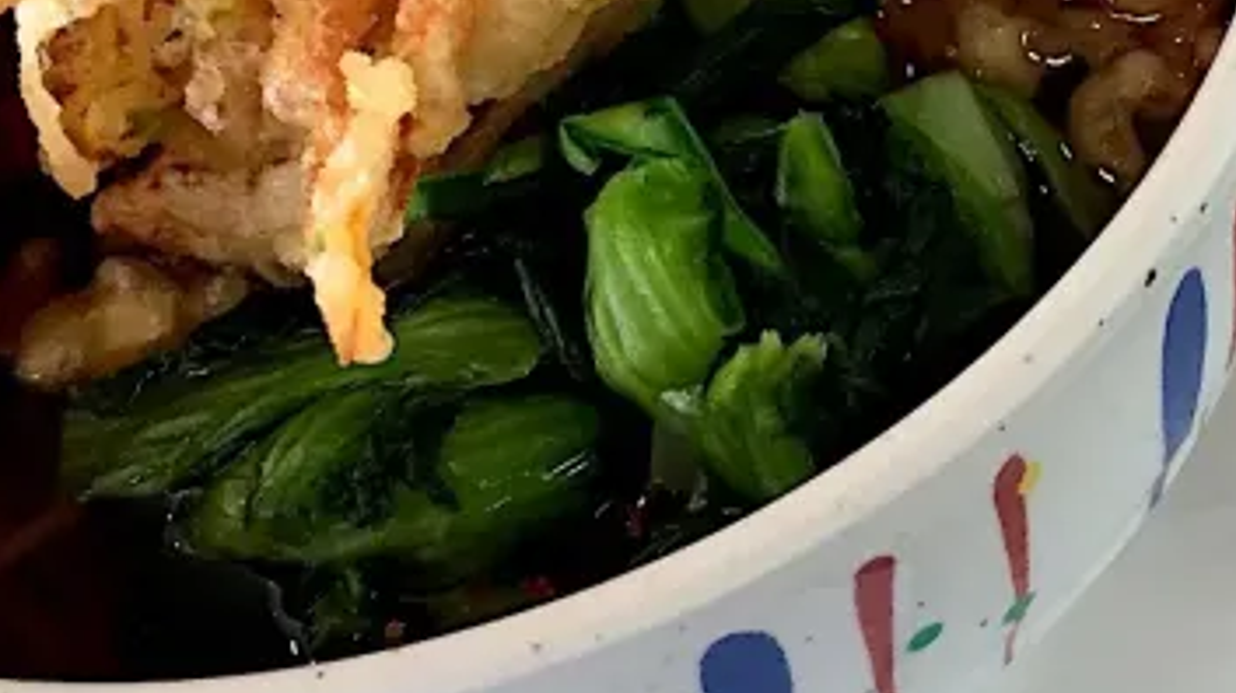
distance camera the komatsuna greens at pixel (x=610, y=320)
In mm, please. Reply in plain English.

From where the picture was taken, the komatsuna greens at pixel (x=610, y=320) is about 271 millimeters away.

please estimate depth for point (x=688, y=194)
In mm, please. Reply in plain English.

Point (x=688, y=194) sits 272 millimeters from the camera.

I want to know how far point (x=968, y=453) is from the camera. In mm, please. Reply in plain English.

From the lens, point (x=968, y=453) is about 257 millimeters away.

